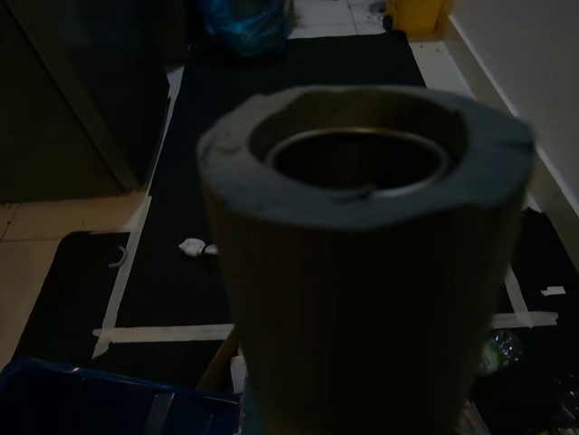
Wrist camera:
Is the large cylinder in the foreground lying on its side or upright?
It appears upright, with its open end facing up.

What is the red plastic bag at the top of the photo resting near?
The bag is blue, not red; it's by the far end of the mat.

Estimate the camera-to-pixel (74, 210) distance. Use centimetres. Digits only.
104.5

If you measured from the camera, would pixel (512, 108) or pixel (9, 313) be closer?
pixel (9, 313)

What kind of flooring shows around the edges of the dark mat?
Light-coloured tiles

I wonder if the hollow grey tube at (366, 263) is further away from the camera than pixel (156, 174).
No

